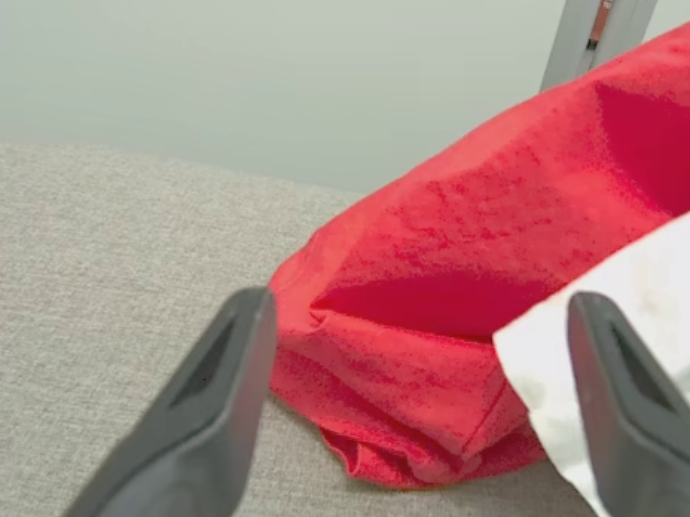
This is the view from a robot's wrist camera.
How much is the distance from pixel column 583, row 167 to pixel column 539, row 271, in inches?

1.3 inches

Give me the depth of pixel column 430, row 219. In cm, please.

21.2 centimetres

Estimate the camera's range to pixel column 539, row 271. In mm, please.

209 millimetres

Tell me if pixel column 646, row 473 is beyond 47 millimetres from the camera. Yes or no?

Yes

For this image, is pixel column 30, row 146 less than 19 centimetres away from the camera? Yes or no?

No

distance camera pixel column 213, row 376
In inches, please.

3.5 inches

